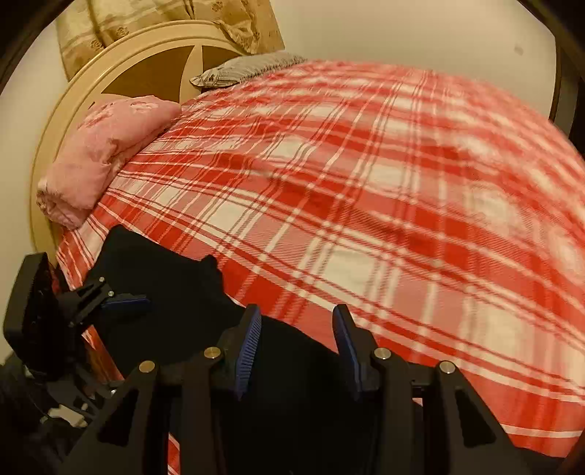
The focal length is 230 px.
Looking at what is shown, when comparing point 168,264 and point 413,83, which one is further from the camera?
point 413,83

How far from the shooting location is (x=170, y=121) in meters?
0.64

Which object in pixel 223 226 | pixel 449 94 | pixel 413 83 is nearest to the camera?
pixel 223 226

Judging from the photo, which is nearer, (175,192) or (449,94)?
(175,192)

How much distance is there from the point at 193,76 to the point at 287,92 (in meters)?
0.79

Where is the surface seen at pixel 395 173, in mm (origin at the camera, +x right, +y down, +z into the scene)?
(139, -109, 276)

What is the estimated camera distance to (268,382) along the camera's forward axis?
137 mm

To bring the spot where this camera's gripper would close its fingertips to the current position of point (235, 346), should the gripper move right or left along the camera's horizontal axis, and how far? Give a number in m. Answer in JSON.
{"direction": "left", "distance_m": 0.024}

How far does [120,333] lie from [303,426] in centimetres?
21.1

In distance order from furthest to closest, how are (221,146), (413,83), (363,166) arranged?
(413,83)
(221,146)
(363,166)

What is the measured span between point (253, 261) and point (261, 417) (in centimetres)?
15.0

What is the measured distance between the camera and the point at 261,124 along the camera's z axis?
430mm

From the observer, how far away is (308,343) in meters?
0.15

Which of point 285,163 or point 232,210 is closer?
point 232,210

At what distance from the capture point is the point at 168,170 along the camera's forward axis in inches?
16.11

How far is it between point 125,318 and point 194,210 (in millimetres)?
179

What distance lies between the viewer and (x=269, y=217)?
0.854 feet

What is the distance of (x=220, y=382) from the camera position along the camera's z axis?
0.06m

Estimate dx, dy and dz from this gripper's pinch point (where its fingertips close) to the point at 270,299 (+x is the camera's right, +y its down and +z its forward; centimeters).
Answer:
(-2.4, 0.8, 7.4)

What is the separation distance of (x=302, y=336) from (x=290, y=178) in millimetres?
215

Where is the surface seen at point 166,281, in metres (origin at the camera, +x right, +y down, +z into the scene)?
(-0.138, 0.033, 0.212)

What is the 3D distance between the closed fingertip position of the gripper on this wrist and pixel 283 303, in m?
0.07

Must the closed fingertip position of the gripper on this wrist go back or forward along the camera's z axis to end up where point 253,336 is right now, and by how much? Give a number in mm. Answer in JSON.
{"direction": "back", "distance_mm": 33}

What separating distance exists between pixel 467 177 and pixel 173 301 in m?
0.41

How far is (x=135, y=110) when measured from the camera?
484 mm

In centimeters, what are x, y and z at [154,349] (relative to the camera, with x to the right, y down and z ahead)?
(-13.6, 9.6, 17.2)

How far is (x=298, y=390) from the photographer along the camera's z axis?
0.13m
